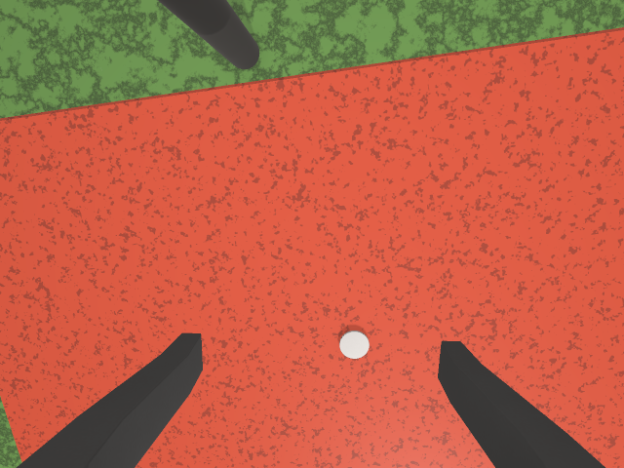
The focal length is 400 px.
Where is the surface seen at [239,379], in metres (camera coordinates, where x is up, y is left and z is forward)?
(-0.113, 0.056, 0.310)

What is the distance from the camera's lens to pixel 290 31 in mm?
1126

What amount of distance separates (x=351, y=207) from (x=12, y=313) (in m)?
0.270

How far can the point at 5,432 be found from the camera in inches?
57.19

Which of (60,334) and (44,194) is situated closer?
(44,194)

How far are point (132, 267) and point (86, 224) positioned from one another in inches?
1.74

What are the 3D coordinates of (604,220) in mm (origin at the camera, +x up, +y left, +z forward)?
(9, -200, 273)

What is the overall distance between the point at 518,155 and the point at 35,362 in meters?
0.389

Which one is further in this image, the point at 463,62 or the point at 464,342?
the point at 464,342

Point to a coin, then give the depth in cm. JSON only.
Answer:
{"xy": [354, 344], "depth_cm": 29.8}

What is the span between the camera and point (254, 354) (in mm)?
305

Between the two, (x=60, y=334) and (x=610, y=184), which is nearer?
(x=610, y=184)

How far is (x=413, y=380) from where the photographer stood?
0.304 meters

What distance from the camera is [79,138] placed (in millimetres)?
275

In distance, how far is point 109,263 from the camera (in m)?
0.294

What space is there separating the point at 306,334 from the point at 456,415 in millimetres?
133

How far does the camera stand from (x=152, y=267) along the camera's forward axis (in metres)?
0.293

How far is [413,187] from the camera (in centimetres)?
27.3
